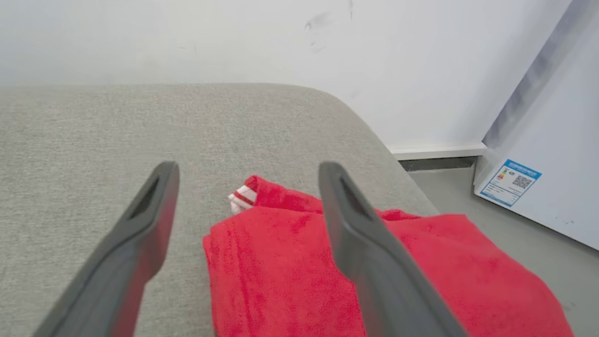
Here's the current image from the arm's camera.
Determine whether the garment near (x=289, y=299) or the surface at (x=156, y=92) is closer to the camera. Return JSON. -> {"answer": "garment near (x=289, y=299)"}
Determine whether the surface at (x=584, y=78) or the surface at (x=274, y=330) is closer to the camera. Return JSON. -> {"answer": "surface at (x=274, y=330)"}
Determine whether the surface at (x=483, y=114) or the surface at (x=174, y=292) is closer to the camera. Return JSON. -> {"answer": "surface at (x=174, y=292)"}
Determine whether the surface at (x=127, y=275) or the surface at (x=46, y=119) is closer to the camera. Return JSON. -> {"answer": "surface at (x=127, y=275)"}
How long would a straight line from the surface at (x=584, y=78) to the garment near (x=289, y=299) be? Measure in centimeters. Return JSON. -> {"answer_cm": 80}
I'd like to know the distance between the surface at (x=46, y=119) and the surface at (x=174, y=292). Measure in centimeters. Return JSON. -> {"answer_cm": 22}
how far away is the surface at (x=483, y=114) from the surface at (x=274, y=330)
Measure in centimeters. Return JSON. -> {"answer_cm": 85}
